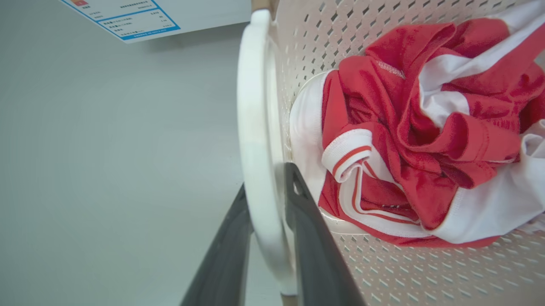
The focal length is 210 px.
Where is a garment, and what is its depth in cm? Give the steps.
Location: (415, 115)
Endpoints: (417, 25), (417, 245)
Size in pixels = 245 - 25 = 220 px
Physical size: about 17.9 cm
Depth = focal length * physical size / size in pixels = 210 * 17.9 / 220 = 17.1 cm
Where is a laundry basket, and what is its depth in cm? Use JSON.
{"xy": [298, 41], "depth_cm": 15.4}
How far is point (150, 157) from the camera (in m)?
0.252
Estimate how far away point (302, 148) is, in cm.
16.7
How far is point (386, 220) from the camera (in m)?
0.172
